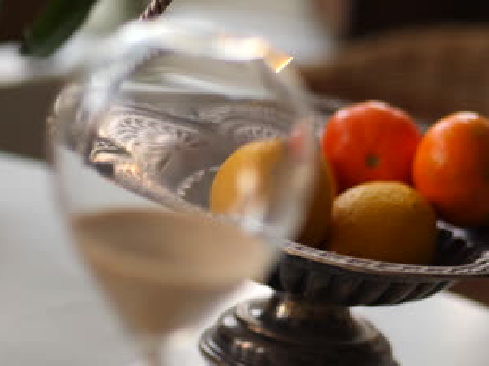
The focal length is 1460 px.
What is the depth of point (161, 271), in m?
0.80
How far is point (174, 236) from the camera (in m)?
0.80
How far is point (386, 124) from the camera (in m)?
1.15
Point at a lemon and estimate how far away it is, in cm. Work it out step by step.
Pixel: (258, 182)
Edges: (220, 166), (330, 210)
Span in the image = sqrt((330 - 220)**2 + (210 - 166)**2) = 118 px
Actual span ~ 6.8 cm
Distance from the camera = focal length * actual span / span in the image = 1460 * 6.8 / 118 = 84.1 cm
